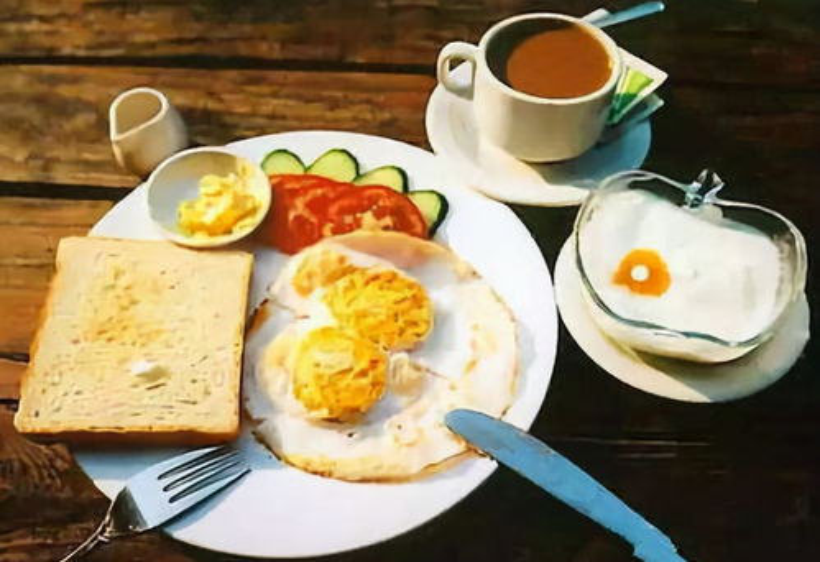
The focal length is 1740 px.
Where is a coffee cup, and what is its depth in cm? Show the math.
Pixel: (529, 109)
Endpoints: (439, 55), (607, 114)
Size in pixels = √((607 - 439)² + (114 - 55)²) = 178 px
Actual size ≈ 10.2 cm
Distance from the camera = focal length · actual size / size in pixels = 1740 · 10.2 / 178 = 99.7 cm
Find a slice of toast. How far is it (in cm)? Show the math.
Pixel: (138, 345)
Endpoints: (15, 419), (250, 273)
Size in pixels = √((250 - 15)² + (419 - 273)²) = 277 px
Actual size ≈ 14.8 cm
Distance from the camera = focal length · actual size / size in pixels = 1740 · 14.8 / 277 = 93.0 cm
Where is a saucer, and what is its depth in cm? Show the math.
Pixel: (667, 367)
Endpoints: (566, 324), (783, 373)
Size in pixels = √((783 - 566)² + (373 - 324)²) = 222 px
Actual size ≈ 12.0 cm
Distance from the camera = focal length · actual size / size in pixels = 1740 · 12.0 / 222 = 94.1 cm
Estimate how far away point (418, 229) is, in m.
0.976
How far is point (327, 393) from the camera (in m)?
0.903
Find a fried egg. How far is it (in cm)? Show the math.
Pixel: (377, 357)
Endpoints: (248, 409), (502, 304)
Size in pixels = √((502 - 248)² + (409 - 304)²) = 275 px
Actual size ≈ 14.7 cm
Distance from the camera = focal length · actual size / size in pixels = 1740 · 14.7 / 275 = 93.0 cm
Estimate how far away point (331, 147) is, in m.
1.020
